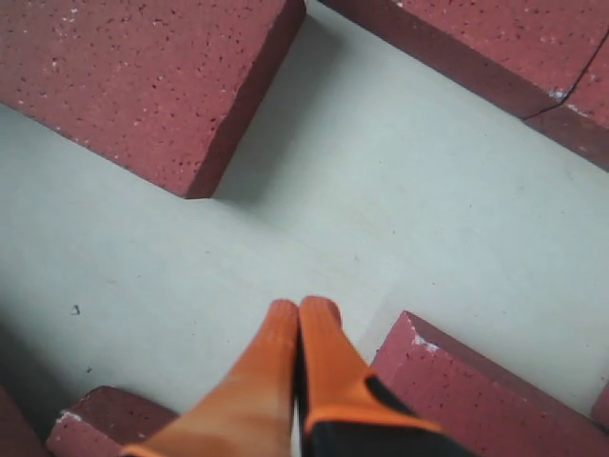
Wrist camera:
pixel (75, 283) or pixel (570, 427) farther away - Pixel (75, 283).
which nearer pixel (209, 443) vs pixel (58, 55) - Pixel (209, 443).
point-to-point distance pixel (28, 341)–pixel (75, 283) - 4.6 centimetres.
far object pixel (485, 194) vs pixel (470, 421) - Pixel (485, 194).
